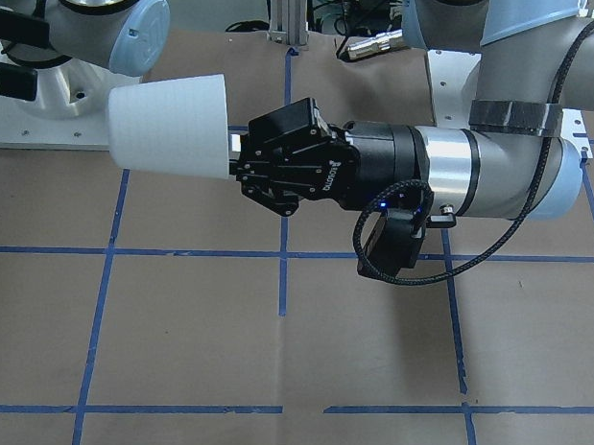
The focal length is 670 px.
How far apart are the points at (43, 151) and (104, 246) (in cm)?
21.5
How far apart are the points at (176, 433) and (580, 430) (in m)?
0.513
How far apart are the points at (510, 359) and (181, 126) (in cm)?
58.2
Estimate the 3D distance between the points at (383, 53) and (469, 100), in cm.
18.6
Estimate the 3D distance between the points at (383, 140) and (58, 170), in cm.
68.6
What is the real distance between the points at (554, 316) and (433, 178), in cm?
47.0
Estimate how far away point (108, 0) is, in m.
0.845
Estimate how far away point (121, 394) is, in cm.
85.2
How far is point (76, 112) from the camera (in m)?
1.064
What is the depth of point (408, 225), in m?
0.504
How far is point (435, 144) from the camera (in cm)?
54.8
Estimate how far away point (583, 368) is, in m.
0.903
